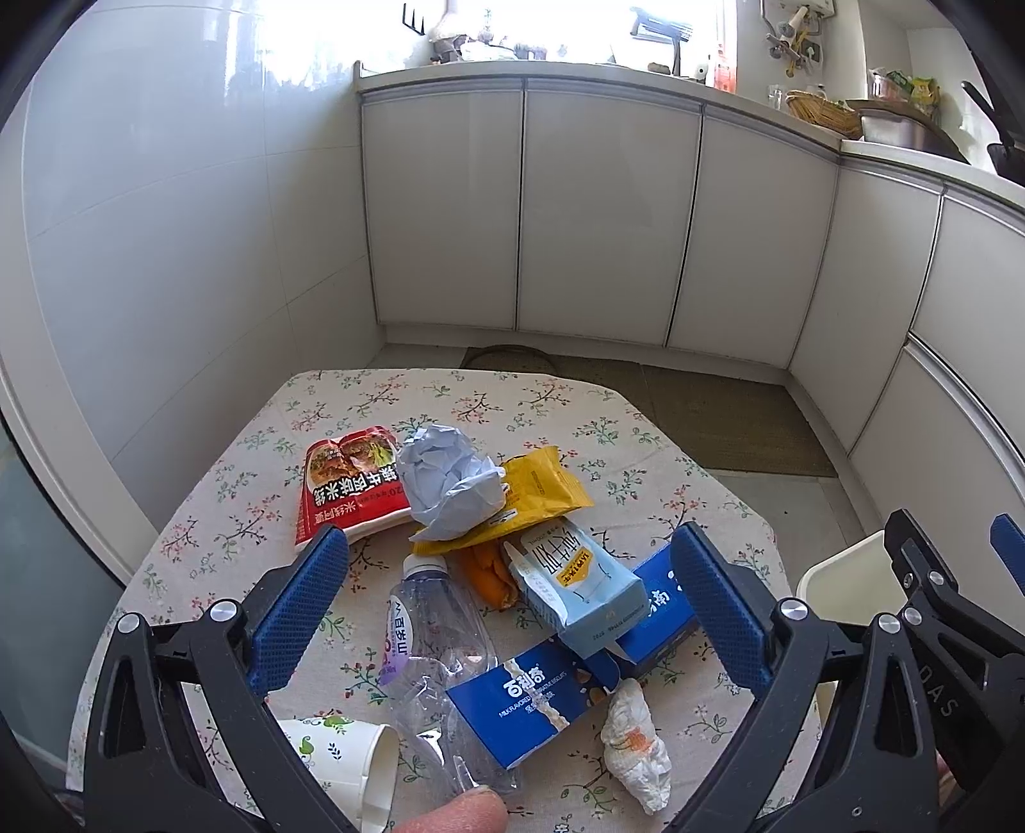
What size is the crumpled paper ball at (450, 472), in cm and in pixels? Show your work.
Physical size ≈ 7.6 cm
Endpoints: (441, 425), (462, 535)
Size in the image = √((462 - 441)² + (535 - 425)²) = 112 px
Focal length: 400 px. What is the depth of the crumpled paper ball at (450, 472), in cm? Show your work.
Distance = focal length × physical size / size in the image = 400 × 7.6 / 112 = 27.1 cm
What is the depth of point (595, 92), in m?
0.618
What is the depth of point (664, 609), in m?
0.223
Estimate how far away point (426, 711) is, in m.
0.175
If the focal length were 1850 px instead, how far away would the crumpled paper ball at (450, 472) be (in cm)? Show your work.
Distance = focal length × physical size / size in the image = 1850 × 7.6 / 112 = 125.5 cm
